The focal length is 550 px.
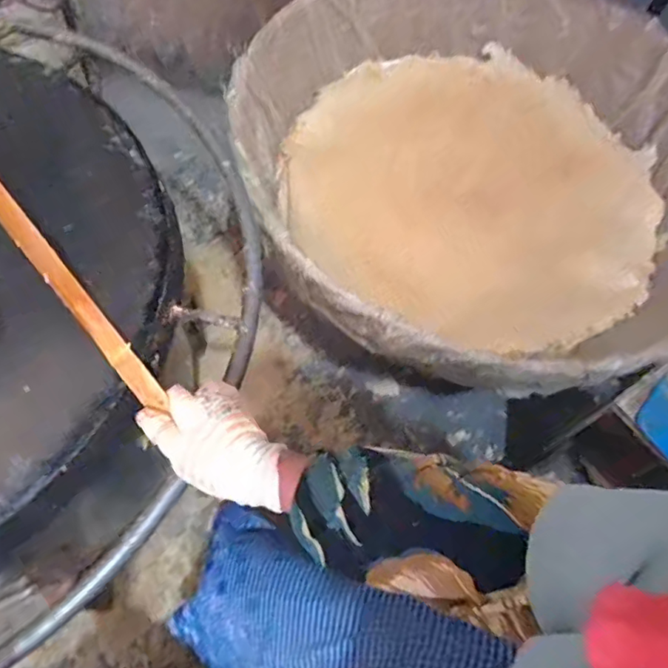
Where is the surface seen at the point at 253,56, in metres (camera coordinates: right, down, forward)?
(-0.123, -0.420, 0.831)

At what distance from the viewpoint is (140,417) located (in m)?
0.469

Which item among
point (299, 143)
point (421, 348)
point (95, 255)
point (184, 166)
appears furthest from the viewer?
point (184, 166)

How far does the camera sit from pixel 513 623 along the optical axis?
353 mm

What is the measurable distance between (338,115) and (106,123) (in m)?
0.470

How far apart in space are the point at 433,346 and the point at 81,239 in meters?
0.395

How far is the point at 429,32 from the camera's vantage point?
43.51 inches

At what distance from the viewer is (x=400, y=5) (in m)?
1.060

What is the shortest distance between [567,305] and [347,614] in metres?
0.546

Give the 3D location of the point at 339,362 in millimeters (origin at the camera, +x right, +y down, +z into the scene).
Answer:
(9, 58, 1137)

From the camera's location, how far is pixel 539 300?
84.7cm

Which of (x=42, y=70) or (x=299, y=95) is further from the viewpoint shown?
(x=299, y=95)

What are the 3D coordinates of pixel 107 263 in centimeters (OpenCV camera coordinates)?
(-22.6, -7.0, 54.2)

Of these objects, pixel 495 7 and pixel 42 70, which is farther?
pixel 495 7

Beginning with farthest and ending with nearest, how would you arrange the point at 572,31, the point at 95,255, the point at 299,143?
the point at 572,31
the point at 299,143
the point at 95,255

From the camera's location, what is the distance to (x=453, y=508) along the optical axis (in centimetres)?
37.0

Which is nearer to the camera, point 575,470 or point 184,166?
point 575,470

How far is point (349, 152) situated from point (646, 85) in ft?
1.782

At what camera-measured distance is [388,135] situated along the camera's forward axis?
1006 mm

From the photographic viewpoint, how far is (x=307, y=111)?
0.982m

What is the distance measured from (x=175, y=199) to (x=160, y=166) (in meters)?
0.090

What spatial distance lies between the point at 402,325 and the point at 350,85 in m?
0.583

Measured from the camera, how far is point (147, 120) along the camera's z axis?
126.2cm
